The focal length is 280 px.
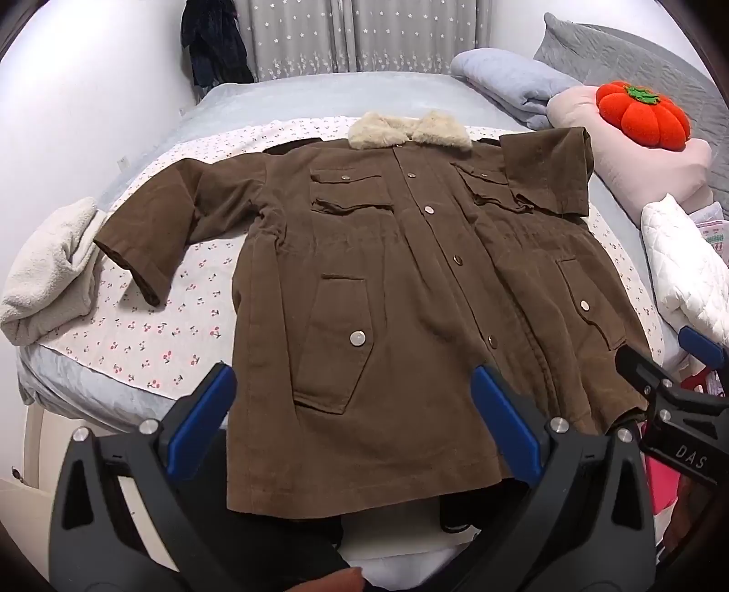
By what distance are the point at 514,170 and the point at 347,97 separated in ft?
2.647

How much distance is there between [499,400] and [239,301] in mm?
266

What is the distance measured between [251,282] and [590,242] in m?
0.513

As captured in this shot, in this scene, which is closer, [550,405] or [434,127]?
[550,405]

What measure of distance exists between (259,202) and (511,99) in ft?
3.178

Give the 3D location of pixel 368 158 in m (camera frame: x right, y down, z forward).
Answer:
(0.027, -0.257, 0.502)

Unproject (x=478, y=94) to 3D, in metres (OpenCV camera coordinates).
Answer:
(0.576, -0.912, 0.968)

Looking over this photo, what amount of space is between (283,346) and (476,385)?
193 millimetres

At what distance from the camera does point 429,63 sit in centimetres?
176.5

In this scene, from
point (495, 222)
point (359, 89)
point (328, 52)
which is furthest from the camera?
point (328, 52)

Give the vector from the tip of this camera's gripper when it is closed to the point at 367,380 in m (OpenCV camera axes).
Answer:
(0.013, 0.049, 0.120)

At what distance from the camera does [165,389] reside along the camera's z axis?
25.3 cm

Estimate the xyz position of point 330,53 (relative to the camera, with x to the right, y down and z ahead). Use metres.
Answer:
(-0.200, -1.954, 1.691)

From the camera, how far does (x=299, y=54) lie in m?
1.670

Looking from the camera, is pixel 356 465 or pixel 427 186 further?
pixel 427 186

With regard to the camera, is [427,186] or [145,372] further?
[427,186]

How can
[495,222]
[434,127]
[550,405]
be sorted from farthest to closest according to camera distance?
[434,127] → [495,222] → [550,405]

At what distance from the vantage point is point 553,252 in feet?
1.102

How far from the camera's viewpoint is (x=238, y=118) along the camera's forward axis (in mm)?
884

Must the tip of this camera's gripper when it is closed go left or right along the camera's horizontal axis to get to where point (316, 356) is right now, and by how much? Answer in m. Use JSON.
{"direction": "left", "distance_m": 0.037}

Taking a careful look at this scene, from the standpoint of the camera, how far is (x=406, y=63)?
1777 millimetres

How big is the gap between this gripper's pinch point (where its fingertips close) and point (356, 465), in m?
0.137

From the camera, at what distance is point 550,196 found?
0.394 metres

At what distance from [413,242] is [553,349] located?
0.214 metres

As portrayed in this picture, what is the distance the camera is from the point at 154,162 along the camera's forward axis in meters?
0.625

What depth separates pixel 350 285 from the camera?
314mm

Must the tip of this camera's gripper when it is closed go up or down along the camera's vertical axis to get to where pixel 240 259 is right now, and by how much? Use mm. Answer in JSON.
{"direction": "up", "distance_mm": 71}
